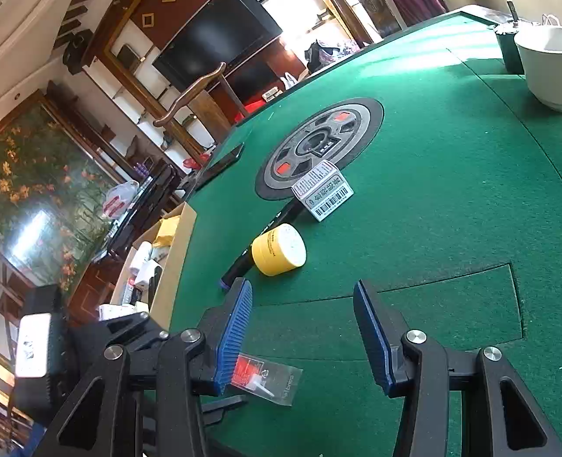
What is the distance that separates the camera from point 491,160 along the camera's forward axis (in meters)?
0.162

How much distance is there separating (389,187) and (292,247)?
0.103 metres

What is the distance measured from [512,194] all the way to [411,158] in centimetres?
11.0

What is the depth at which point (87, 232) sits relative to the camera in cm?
260.3

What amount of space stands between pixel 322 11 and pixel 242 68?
90.2 cm

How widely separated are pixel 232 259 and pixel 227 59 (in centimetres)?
234.6

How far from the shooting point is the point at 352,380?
0.467 ft

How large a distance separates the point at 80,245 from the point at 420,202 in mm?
3367

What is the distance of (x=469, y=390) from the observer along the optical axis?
0.187 feet

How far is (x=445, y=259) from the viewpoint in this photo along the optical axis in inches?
5.90

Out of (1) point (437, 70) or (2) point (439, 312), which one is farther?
(1) point (437, 70)

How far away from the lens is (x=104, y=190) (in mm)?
2893

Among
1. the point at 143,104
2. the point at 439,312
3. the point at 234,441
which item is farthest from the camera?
the point at 143,104

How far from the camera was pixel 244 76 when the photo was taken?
2234 millimetres

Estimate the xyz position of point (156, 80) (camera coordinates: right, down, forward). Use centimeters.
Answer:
(-141.4, -161.3, 242.9)

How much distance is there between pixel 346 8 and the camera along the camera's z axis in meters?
1.503

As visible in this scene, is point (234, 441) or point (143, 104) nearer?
point (234, 441)

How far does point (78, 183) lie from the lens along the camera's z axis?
260.8 centimetres

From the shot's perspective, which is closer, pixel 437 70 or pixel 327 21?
pixel 437 70

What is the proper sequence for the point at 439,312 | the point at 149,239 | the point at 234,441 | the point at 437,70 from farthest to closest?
the point at 149,239
the point at 437,70
the point at 234,441
the point at 439,312

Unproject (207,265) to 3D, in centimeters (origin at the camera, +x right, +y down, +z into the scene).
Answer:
(-10.3, 5.2, 36.4)

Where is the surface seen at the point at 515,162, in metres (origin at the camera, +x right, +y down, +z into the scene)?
(0.179, -0.050, 0.143)

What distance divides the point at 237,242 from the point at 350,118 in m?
0.238
